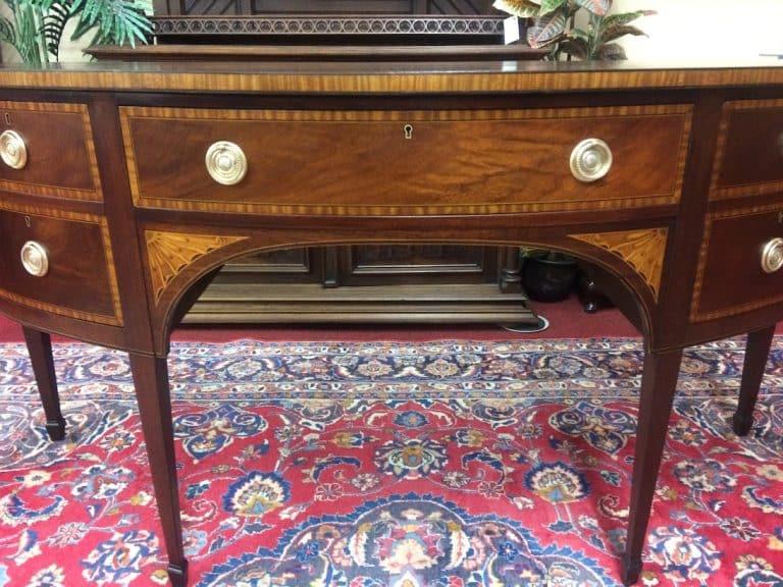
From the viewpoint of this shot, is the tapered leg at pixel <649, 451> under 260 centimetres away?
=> yes
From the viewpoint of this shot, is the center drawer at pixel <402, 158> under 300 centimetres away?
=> yes
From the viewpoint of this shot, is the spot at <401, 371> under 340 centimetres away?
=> yes
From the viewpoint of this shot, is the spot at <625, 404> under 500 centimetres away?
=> yes
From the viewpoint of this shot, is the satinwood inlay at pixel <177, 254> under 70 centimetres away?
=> no
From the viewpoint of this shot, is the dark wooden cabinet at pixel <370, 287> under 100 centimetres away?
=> no
